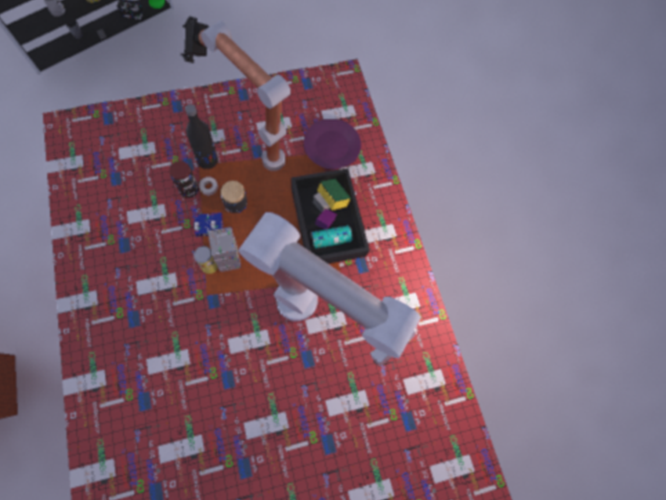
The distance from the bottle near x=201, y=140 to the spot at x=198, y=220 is 0.9 ft.
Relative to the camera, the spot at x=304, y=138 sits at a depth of 5.2 ft.
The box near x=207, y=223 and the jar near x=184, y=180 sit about 0.5 ft from each other.
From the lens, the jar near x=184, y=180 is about 4.5 ft away.
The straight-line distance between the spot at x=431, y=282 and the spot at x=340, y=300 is 1.9 ft.
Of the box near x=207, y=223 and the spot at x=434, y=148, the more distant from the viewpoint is the spot at x=434, y=148.
